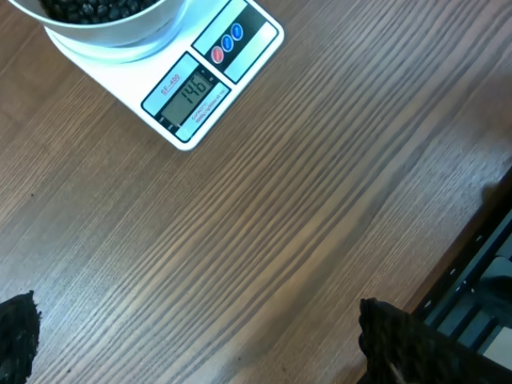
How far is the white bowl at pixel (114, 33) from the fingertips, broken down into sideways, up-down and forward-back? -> Move the gripper 2.7 inches to the left, 2.6 inches up and 8.2 inches forward.
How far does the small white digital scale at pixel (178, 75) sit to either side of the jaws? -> Approximately 1.0 inches to the left.
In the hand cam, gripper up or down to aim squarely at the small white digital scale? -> The gripper should go up.
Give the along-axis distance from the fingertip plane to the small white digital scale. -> Around 10.3 inches to go.
